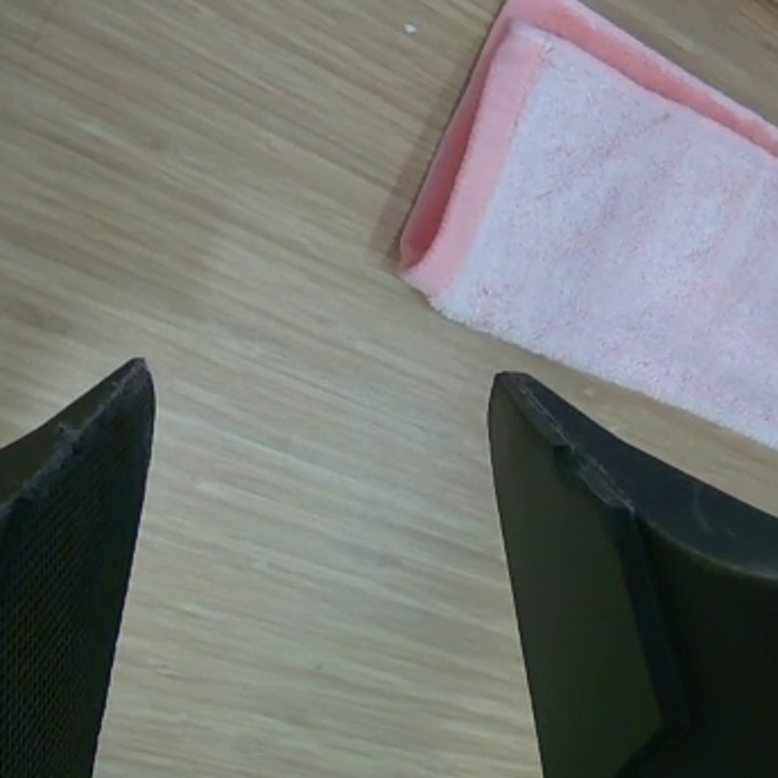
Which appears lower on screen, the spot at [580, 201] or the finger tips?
The finger tips
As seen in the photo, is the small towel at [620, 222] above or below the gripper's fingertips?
Above
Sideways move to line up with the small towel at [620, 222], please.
Right 113 mm
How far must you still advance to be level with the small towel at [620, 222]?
157 mm
